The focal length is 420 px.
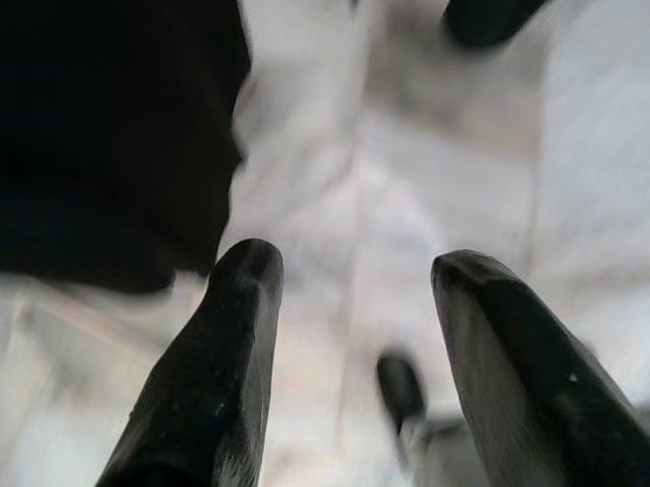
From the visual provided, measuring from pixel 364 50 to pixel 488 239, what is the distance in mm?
429

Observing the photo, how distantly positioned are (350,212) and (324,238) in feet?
0.211

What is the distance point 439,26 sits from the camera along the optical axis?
795 millimetres

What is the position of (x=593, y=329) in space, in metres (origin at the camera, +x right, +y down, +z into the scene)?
(0.425, 0.136, 0.658)

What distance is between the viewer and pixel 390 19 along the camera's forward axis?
802 millimetres

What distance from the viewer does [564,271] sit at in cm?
67.2

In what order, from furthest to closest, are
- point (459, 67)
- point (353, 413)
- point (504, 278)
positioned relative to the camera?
point (459, 67) > point (353, 413) > point (504, 278)

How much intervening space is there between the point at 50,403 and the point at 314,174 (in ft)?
1.992

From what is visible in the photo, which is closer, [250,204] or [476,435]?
[476,435]

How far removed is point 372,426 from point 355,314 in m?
0.181

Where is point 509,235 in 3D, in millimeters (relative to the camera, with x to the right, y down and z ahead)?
(301, -14, 687)

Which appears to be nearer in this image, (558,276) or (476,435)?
(476,435)

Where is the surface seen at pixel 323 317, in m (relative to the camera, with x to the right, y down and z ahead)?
(-0.009, 0.121, 0.687)

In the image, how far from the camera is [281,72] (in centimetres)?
79.7

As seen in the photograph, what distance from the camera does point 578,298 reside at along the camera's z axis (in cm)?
66.5

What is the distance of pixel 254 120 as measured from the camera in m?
0.776

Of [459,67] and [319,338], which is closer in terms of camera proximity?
[319,338]

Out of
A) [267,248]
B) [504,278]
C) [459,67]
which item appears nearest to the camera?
[504,278]

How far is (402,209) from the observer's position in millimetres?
704

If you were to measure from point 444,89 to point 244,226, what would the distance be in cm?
44.6

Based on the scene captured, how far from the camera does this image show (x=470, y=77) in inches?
30.24

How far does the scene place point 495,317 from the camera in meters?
0.069

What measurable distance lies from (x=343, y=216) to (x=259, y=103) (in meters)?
0.282
